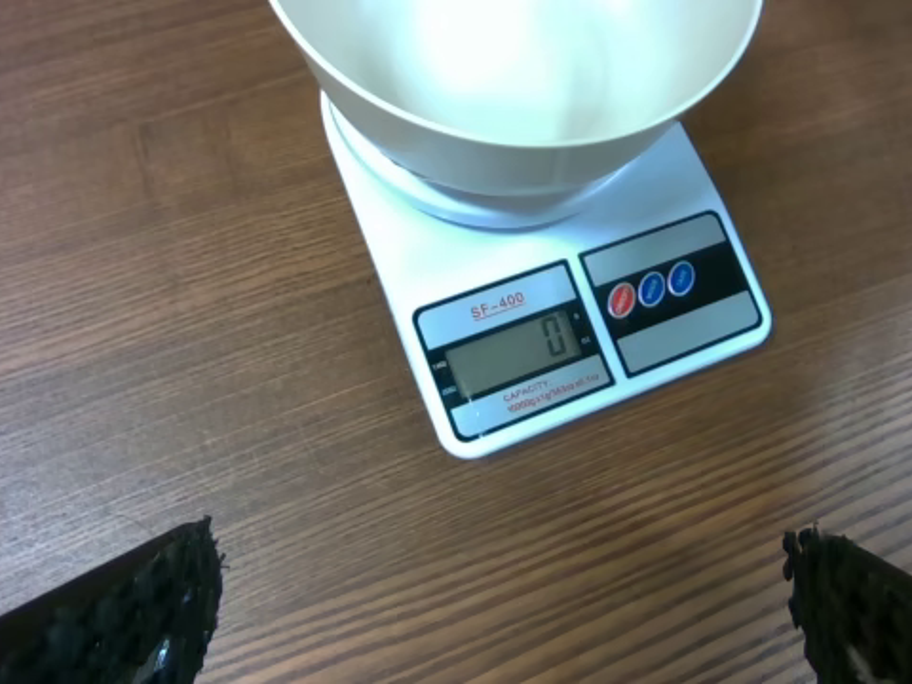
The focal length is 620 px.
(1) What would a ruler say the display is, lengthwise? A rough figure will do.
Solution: That's around 0.05 m.
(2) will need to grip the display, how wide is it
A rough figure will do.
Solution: I'd estimate 0.02 m.
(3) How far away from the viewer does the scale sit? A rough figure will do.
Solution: 0.25 m or so.
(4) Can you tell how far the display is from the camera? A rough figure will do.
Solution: Approximately 0.25 m.
